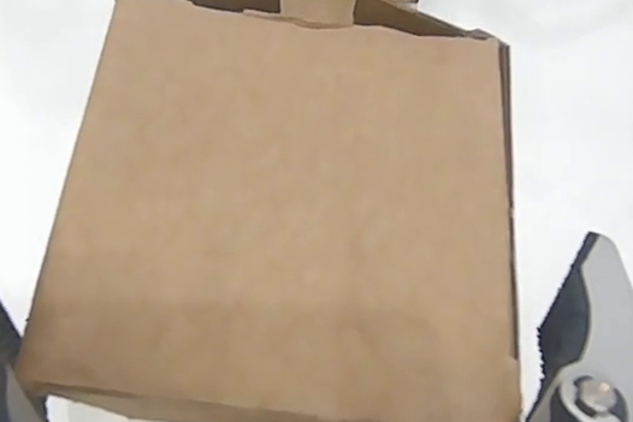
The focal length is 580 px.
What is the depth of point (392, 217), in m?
0.10
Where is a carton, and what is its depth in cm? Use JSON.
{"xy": [279, 242], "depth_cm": 9.9}
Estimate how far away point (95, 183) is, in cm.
10.3
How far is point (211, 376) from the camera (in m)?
0.09
